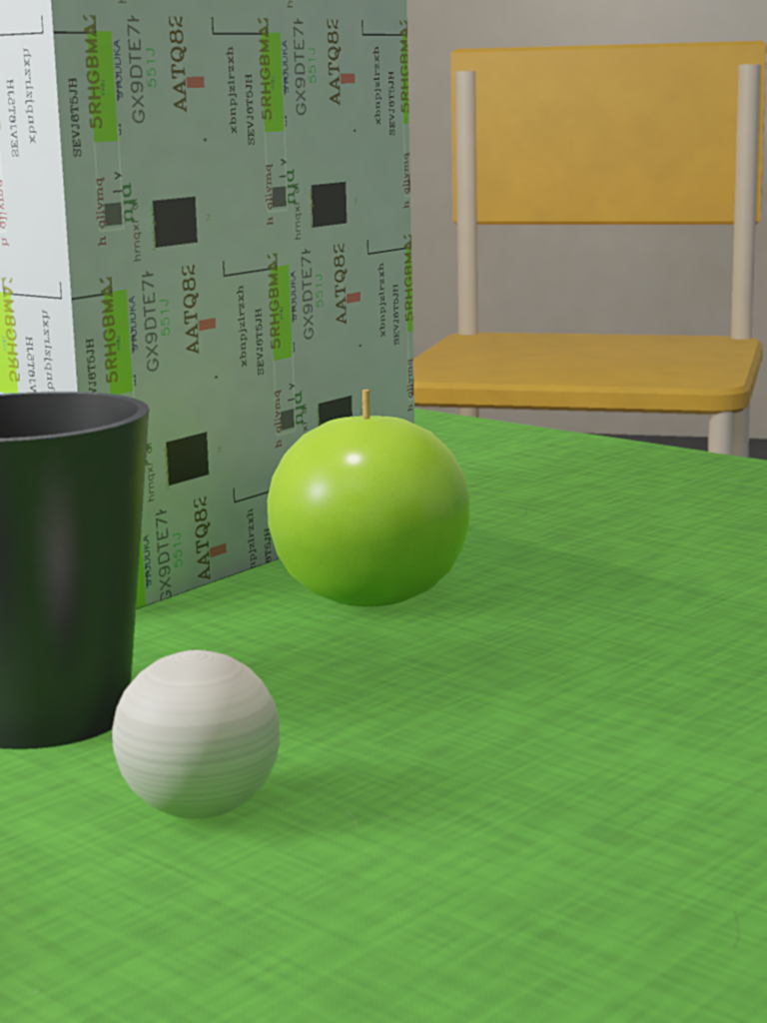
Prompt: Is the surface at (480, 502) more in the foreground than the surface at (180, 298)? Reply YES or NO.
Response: NO.

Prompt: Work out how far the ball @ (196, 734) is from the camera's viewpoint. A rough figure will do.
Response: I'd say 42 centimetres.

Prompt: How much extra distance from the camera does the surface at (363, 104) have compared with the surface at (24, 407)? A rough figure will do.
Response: Roughly 15 centimetres.

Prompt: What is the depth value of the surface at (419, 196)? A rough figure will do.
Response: The depth is 393 centimetres.

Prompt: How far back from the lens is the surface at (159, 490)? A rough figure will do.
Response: Estimated at 61 centimetres.

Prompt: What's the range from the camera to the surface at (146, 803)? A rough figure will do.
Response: Roughly 45 centimetres from the viewpoint.

